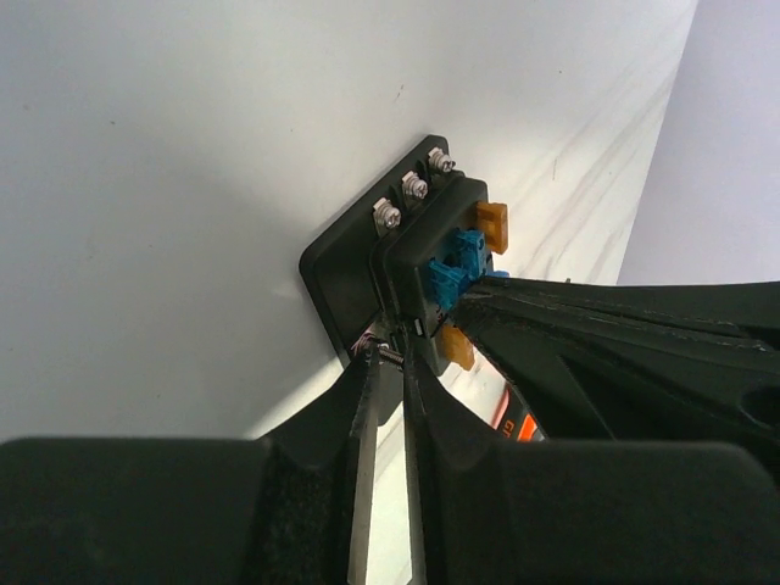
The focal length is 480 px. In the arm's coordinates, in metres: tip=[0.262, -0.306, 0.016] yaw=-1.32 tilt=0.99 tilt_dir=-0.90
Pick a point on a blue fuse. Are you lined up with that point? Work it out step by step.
Blue fuse: at (451, 280)
Spot straight below the gripper: (370, 351)
Offset right in the picture ≈ 0.016 m
Offset up in the picture ≈ 0.024 m
Picture right, in the arm's axes = (cos(yaw), sin(yaw)) = (cos(-1.32), sin(-1.32)) = (0.248, -0.969)
Picture up, in the arm's axes = (-sin(yaw), cos(yaw)) = (0.969, 0.248)
Move = offset right × picture right + offset up × picture up = 0.016 × (0.248, -0.969) + 0.024 × (0.969, 0.248) = (0.027, -0.010) m
Target = tip + move = (0.262, -0.306) + (0.027, -0.010) = (0.289, -0.316) m
Length of the move = √(0.027² + (-0.010)²) = 0.029 m
Lined up (within 0.02 m)? 0.029 ≥ 0.02, so no
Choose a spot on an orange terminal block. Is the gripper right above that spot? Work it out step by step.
Orange terminal block: at (491, 213)
Spot straight below the gripper: (370, 351)
Offset right in the picture ≈ 0.040 m
Offset up in the picture ≈ 0.037 m
Picture right, in the arm's axes = (cos(yaw), sin(yaw)) = (cos(-1.32), sin(-1.32)) = (0.248, -0.969)
Picture up, in the arm's axes = (-sin(yaw), cos(yaw)) = (0.969, 0.248)
Move = offset right × picture right + offset up × picture up = 0.040 × (0.248, -0.969) + 0.037 × (0.969, 0.248) = (0.046, -0.030) m
Target = tip + move = (0.262, -0.306) + (0.046, -0.030) = (0.308, -0.336) m
Length of the move = √(0.046² + (-0.030)²) = 0.055 m
Lined up (within 0.02 m)? 0.055 ≥ 0.02, so no
